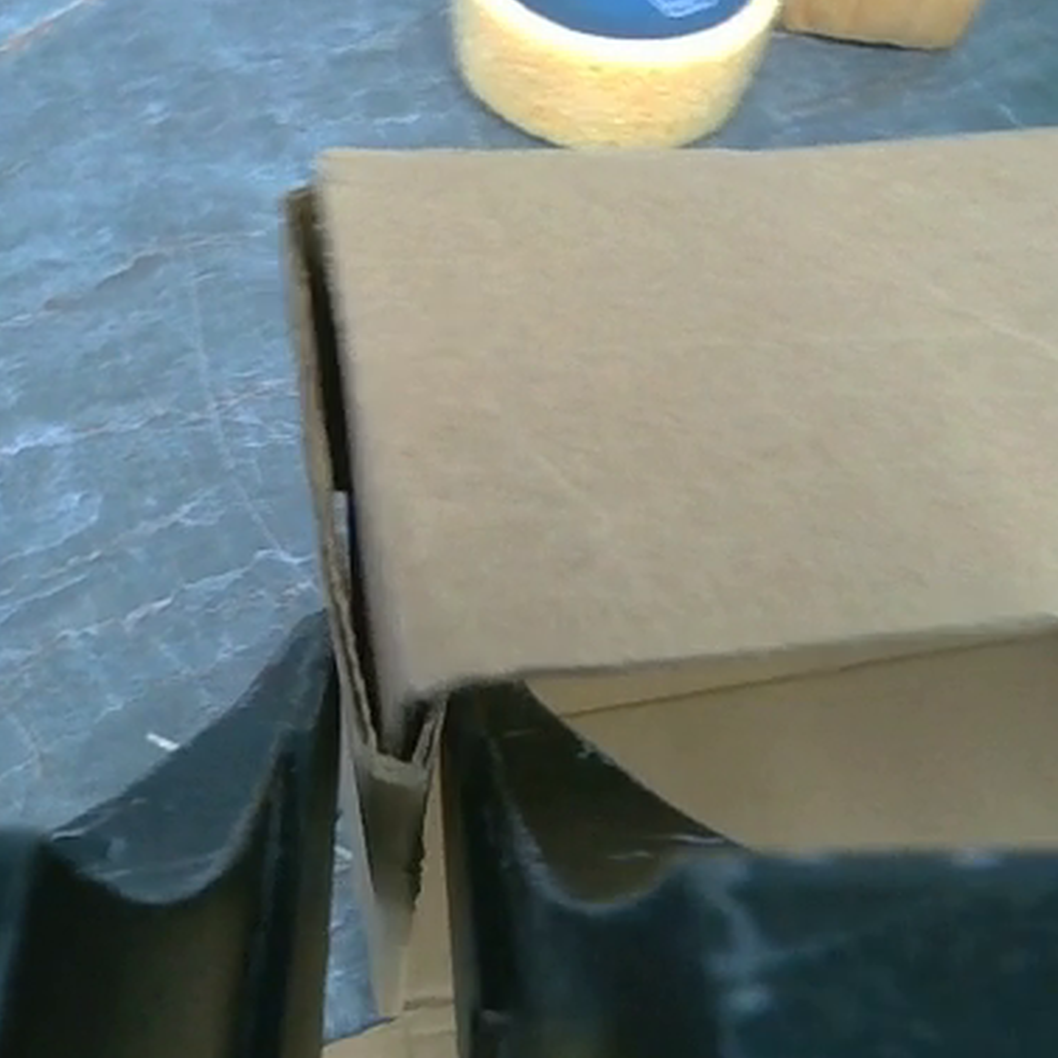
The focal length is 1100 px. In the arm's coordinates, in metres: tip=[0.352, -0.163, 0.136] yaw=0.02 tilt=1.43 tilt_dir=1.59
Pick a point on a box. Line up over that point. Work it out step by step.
Box: pixel (854, 472)
Going straight down, the gripper lands at: (390, 646)
Error right in the picture ≈ 0.046 m
Error up in the picture ≈ -0.002 m
Picture right, in the arm's axes = (cos(yaw), sin(yaw)) = (cos(0.02), sin(0.02)) = (1.000, 0.020)
Picture up, in the arm's axes = (-sin(yaw), cos(yaw)) = (-0.020, 1.000)
Move = error right · picture right + error up · picture up = 0.046 · (1.000, 0.020) + (-0.002) · (-0.020, 1.000) = (0.046, -0.001) m
Target = tip + move = (0.352, -0.163) + (0.046, -0.001) = (0.398, -0.164) m
Length of the move = √(0.046² + (-0.001)²) = 0.046 m
Lined up before the move (within 0.02 m)? 0.046 ≥ 0.02, so no
